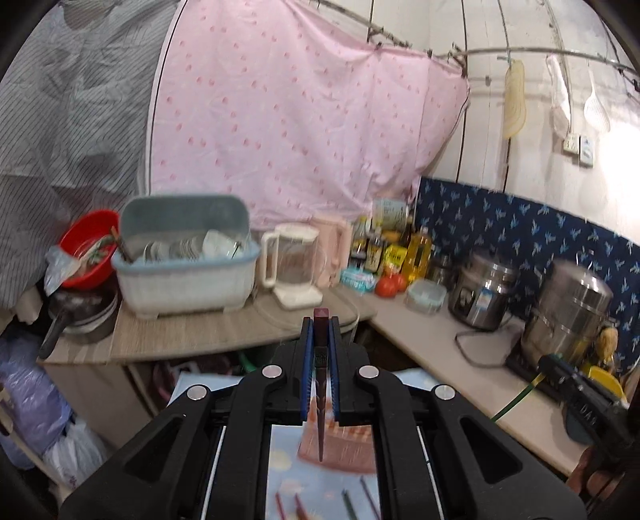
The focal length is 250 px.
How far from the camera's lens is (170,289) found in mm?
526

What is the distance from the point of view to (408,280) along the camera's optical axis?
1015 mm

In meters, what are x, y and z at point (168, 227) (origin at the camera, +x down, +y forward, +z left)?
(-0.102, 0.677, 0.488)

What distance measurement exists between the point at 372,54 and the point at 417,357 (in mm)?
1244

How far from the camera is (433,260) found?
44.40 inches

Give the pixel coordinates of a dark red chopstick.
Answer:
(321, 384)

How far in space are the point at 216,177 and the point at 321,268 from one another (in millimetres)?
479

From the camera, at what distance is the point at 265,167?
80.6 cm

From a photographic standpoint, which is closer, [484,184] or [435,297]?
[435,297]

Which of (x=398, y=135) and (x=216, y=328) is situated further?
(x=398, y=135)

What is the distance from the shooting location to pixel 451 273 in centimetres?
101.3

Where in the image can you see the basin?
(86,248)

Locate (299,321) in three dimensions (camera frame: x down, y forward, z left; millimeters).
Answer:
(174, 682, 61)

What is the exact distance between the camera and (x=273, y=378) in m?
0.072

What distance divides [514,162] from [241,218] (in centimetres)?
121.4

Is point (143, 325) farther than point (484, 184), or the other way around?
point (484, 184)

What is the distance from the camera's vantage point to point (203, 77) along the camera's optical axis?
0.554 m

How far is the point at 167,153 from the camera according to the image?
0.609 meters

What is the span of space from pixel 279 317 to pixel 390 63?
3.904 feet
